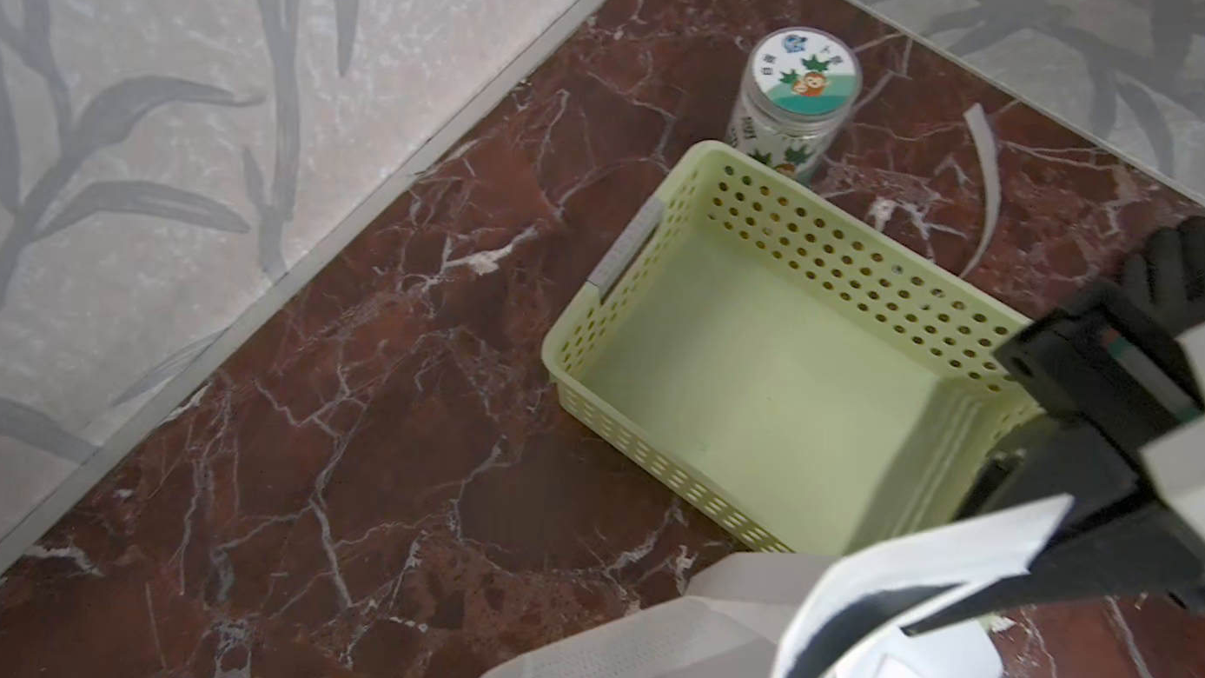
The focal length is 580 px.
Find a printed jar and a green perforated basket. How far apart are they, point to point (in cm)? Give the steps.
Printed jar: at (801, 79), depth ≈ 43.8 cm
Green perforated basket: at (766, 350), depth ≈ 46.2 cm
Gap across the image ≈ 18.9 cm
Depth gap = 46.2 − 43.8 = 2.4 cm
Distance = √(gap across the image² + depth gap²) = √(18.9² + 2.4²) = 19.1 cm
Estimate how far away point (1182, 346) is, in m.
0.163
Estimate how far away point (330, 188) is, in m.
0.510
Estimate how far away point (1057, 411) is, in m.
0.179
